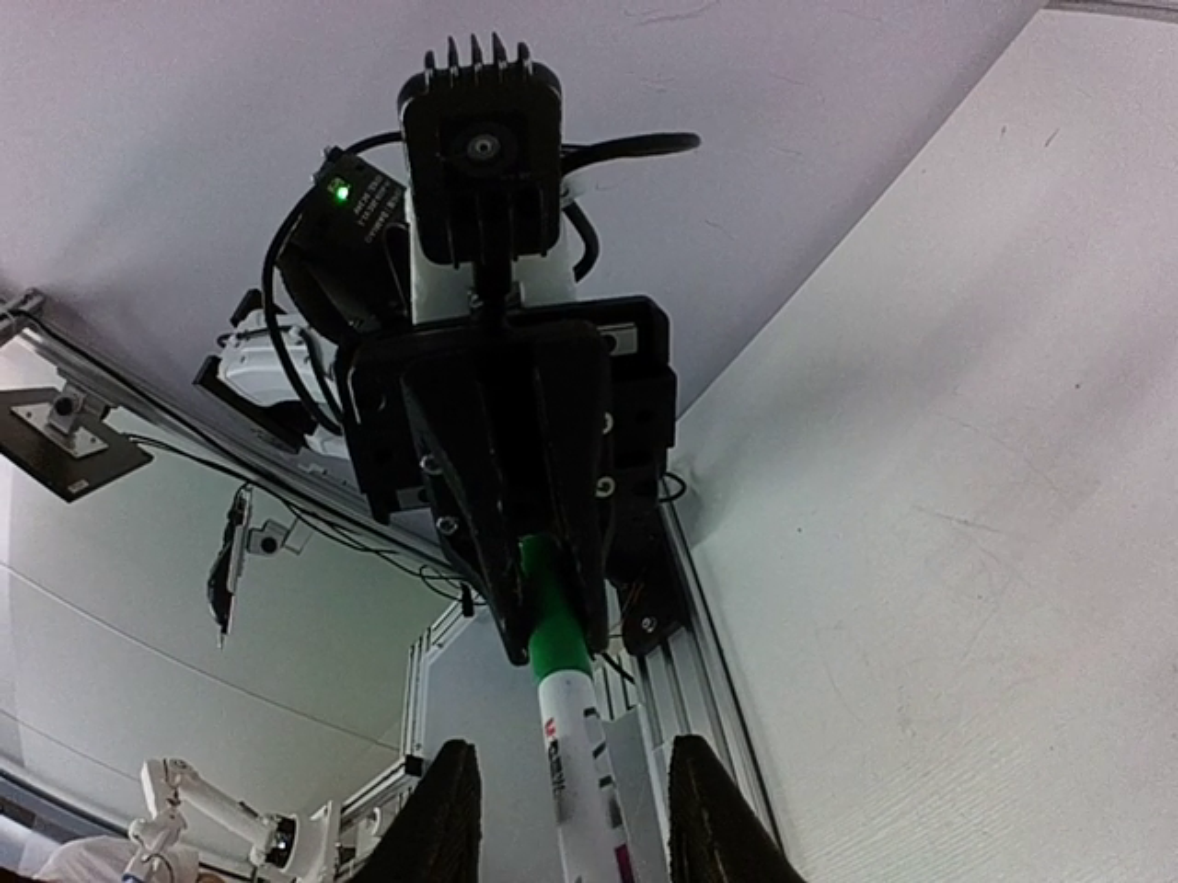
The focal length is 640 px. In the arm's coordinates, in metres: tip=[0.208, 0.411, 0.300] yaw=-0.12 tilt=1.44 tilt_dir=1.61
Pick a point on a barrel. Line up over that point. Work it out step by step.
Barrel: pixel (586, 773)
Spot straight below the gripper: (589, 760)
Gap right in the picture: about 0.008 m
Gap up in the picture: about -0.006 m
Picture right, in the arm's axes = (cos(yaw), sin(yaw)) = (cos(-0.12), sin(-0.12)) = (0.993, -0.120)
Picture up, in the arm's axes = (-sin(yaw), cos(yaw)) = (0.120, 0.993)
Move = gap right * picture right + gap up * picture up = 0.008 * (0.993, -0.120) + (-0.006) * (0.120, 0.993) = (0.007, -0.007) m
Goal = tip + move = (0.208, 0.411) + (0.007, -0.007) = (0.215, 0.404) m
Distance to move = sqrt(0.007^2 + (-0.007)^2) = 0.010 m
Lined up before moving (within 0.02 m)? 0.010 < 0.02, so yes
